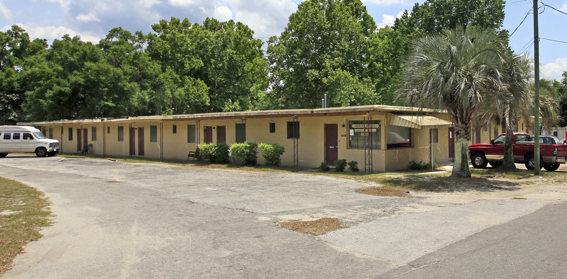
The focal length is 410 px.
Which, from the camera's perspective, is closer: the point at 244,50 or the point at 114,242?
the point at 114,242

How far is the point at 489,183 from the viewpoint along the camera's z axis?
13694 millimetres

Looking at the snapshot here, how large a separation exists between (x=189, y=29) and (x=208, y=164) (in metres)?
25.7

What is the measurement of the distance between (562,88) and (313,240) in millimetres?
41694

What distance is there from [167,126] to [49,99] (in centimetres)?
1635

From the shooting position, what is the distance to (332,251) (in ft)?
20.3

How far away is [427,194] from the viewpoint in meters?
11.9

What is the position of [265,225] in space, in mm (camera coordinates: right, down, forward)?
(-350, 1637, 7885)

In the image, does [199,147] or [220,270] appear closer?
[220,270]

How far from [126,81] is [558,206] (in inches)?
1380

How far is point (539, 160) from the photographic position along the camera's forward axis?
1689 centimetres

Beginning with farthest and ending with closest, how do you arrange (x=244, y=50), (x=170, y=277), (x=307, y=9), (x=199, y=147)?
(x=244, y=50) → (x=307, y=9) → (x=199, y=147) → (x=170, y=277)

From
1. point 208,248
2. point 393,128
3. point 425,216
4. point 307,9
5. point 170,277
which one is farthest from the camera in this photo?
point 307,9

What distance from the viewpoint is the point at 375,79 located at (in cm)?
3482

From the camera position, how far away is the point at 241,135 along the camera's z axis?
22.7 m

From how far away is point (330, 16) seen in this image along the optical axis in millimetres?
33160

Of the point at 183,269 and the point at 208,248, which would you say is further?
the point at 208,248

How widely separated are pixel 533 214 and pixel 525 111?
8967 millimetres

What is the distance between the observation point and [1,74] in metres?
43.7

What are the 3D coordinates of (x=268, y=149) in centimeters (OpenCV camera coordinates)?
(-71, 50, 1989)

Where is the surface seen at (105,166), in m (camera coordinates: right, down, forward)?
(-9.31, 1.42, 21.55)

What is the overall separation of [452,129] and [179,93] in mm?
25860

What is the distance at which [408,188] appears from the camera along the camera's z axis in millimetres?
12872
